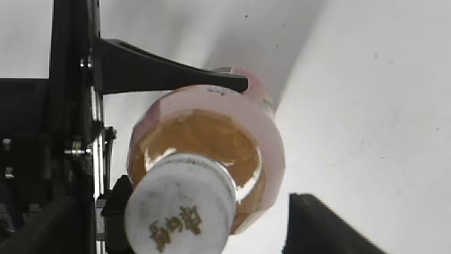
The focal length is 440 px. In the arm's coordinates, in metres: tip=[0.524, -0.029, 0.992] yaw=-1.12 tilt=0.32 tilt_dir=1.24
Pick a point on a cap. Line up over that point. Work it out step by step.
Cap: at (179, 214)
Where the gripper would land: (183, 228)
Gap right in the image ≈ 0.000 m
Gap up in the image ≈ 0.008 m
Image right, in the arm's axes = (cos(yaw), sin(yaw)) = (cos(-1.12), sin(-1.12)) = (0.436, -0.900)
Image up, in the arm's axes = (-sin(yaw), cos(yaw)) = (0.900, 0.436)
Move = gap right × image right + gap up × image up = 0.000 × (0.436, -0.900) + 0.008 × (0.900, 0.436) = (0.007, 0.003) m
New position = tip + move = (0.524, -0.029) + (0.007, 0.003) = (0.531, -0.026) m
Length of the move = √(0.007² + 0.003²) = 0.008 m
Lined up to begin with (within 0.02 m)? 0.008 < 0.02, so yes
